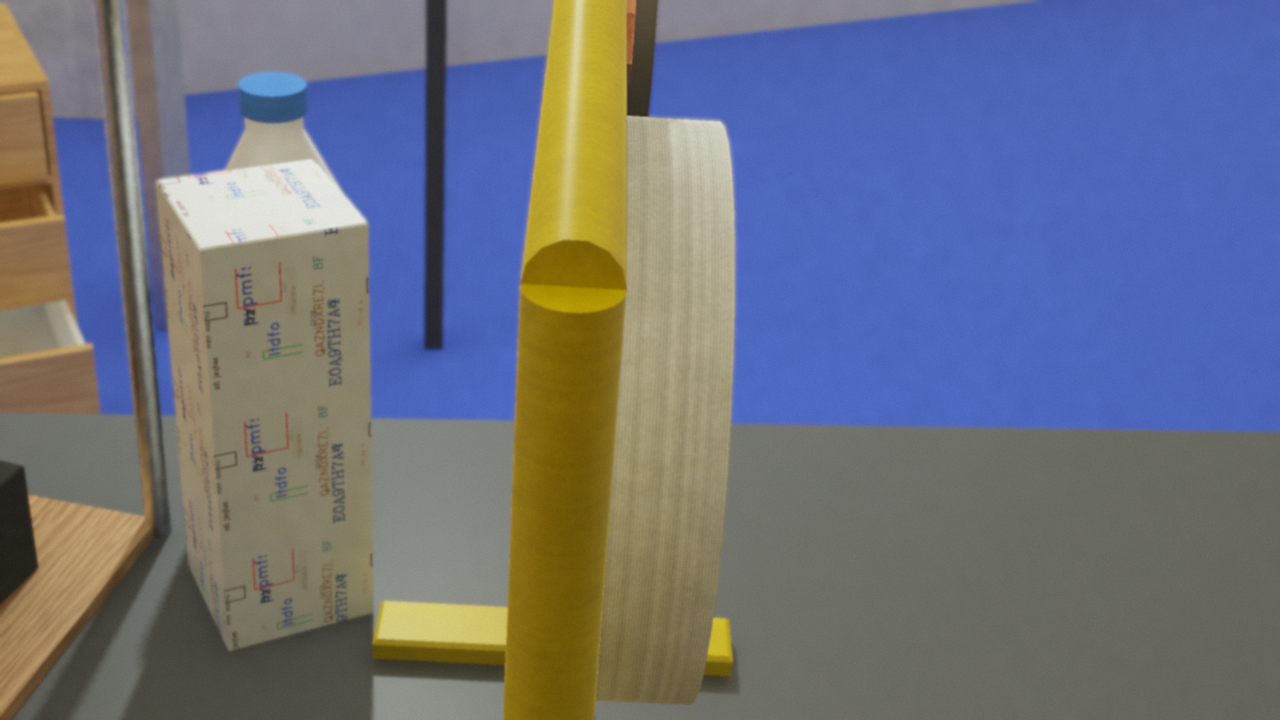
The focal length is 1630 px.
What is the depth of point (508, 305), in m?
2.994
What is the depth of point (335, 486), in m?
0.707
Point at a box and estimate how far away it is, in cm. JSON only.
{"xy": [271, 395], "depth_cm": 67.0}
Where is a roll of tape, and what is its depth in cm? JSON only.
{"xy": [670, 413], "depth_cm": 24.1}
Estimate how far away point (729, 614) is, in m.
0.771
